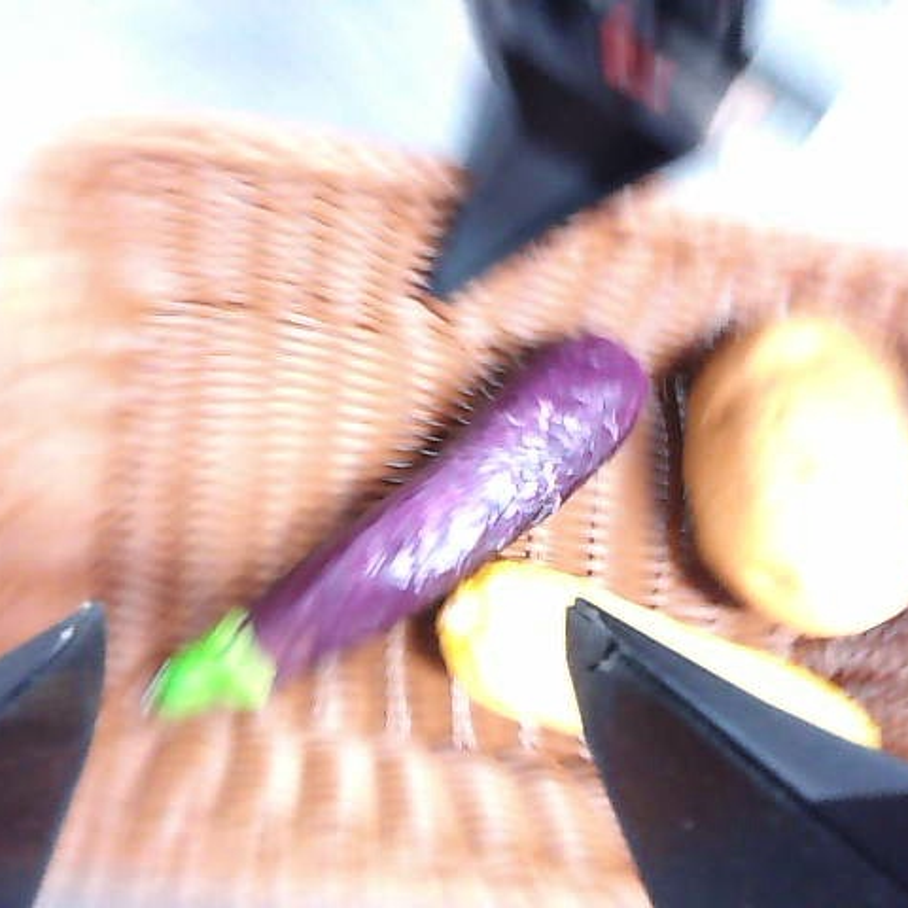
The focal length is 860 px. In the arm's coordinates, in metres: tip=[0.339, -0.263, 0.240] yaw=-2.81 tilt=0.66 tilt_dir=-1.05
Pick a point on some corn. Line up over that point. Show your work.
Corn: at (524, 644)
Going straight down, the gripper lands at: (398, 667)
Error right in the image ~ 0.035 m
Error up in the image ~ 0.005 m
Image right, in the arm's axes = (cos(yaw), sin(yaw)) = (cos(-2.81), sin(-2.81)) = (-0.946, -0.326)
Image up, in the arm's axes = (-sin(yaw), cos(yaw)) = (0.326, -0.946)
Move = error right * image right + error up * image up = 0.035 * (-0.946, -0.326) + 0.005 * (0.326, -0.946) = (-0.031, -0.016) m
New position = tip + move = (0.339, -0.263) + (-0.031, -0.016) = (0.308, -0.279) m
Distance to move = sqrt((-0.031)**2 + (-0.016)**2) = 0.035 m
Already lined up (within 0.02 m)? 0.035 >= 0.02, so no
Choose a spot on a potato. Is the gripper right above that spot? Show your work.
Potato: at (804, 475)
Going straight down, the gripper lands at: (398, 667)
Error right in the image ~ 0.112 m
Error up in the image ~ 0.049 m
Image right, in the arm's axes = (cos(yaw), sin(yaw)) = (cos(-2.81), sin(-2.81)) = (-0.946, -0.326)
Image up, in the arm's axes = (-sin(yaw), cos(yaw)) = (0.326, -0.946)
Move = error right * image right + error up * image up = 0.112 * (-0.946, -0.326) + 0.049 * (0.326, -0.946) = (-0.090, -0.083) m
New position = tip + move = (0.339, -0.263) + (-0.090, -0.083) = (0.249, -0.346) m
Distance to move = sqrt((-0.090)**2 + (-0.083)**2) = 0.122 m
Lined up (within 0.02 m)? 0.122 >= 0.02, so no
